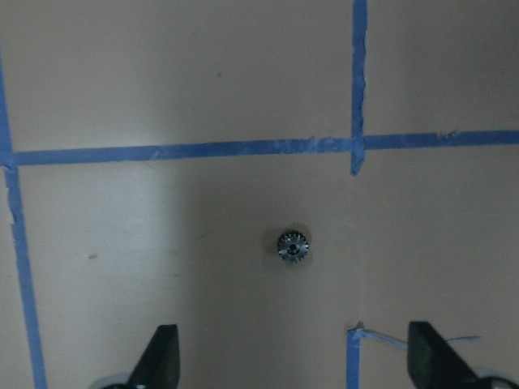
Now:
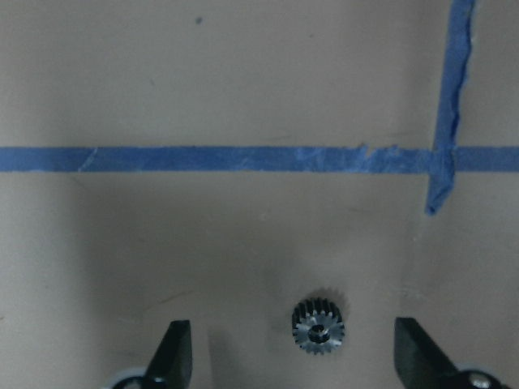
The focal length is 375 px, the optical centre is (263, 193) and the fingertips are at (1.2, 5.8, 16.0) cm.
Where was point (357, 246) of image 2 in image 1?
[313, 197]
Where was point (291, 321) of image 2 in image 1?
[276, 246]
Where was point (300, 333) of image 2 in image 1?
[281, 250]
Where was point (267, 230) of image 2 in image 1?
[259, 189]
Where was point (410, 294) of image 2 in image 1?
[348, 225]
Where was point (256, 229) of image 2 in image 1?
[253, 189]
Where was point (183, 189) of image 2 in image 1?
[211, 167]
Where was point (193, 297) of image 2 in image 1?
[217, 234]
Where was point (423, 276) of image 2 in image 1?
[354, 214]
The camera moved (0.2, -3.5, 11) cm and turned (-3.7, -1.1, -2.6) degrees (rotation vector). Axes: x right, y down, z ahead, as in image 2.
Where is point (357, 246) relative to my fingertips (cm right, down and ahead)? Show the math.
In image 1: (313, 197)
Lens distortion: small
Corrected for the turn = (313, 197) rotated by (3.7, 1.1, 2.6) degrees = (321, 175)
Shift in y = 175 - 246 = -71 px
Pixels from centre = 175 - 193 = -18 px
Depth = (focal length × move down - pixels from centre × move ahead) / shift = (375 × (-3.5) - (-18) × 11) / (-71) = (-1312.5 - (-198)) / (-71) = -1114.5 / (-71) = 15.7 cm
Right of the camera = (x - centre x) × depth / focal length = (357 - 263) × 15.7 / 375 = 3.9 cm
Down from the camera = (y - centre y) × depth / focal length = (246 - 193) × 15.7 / 375 = 2.2 cm
From the fingertips = (right, down, depth) - fingertips = (3.9, 2.2, 15.7) - (1.2, 5.8, 16.0) = (2.7, -3.6, -0.3) cm
Would closing now pinch that exact spot? no
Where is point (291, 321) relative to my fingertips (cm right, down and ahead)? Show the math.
In image 1: (276, 246)
Lens distortion: small
Corrected for the turn = (276, 246) rotated by (3.7, 1.1, 2.6) degrees = (281, 222)
Shift in y = 222 - 321 = -99 px
Pixels from centre = 222 - 193 = 29 px
Depth = (focal length × move down - pixels from centre × move ahead) / shift = (375 × (-3.5) - 29 × 11) / (-99) = (-1312.5 - 319) / (-99) = -1631.5 / (-99) = 16.5 cm
Right of the camera = (x - centre x) × depth / focal length = (291 - 263) × 16.5 / 375 = 1.2 cm
Down from the camera = (y - centre y) × depth / focal length = (321 - 193) × 16.5 / 375 = 5.6 cm
From the fingertips = (right, down, depth) - fingertips = (1.2, 5.6, 16.5) - (1.2, 5.8, 16.0) = (0.0, -0.2, 0.5) cm
Would closing now pinch that exact spot? yes
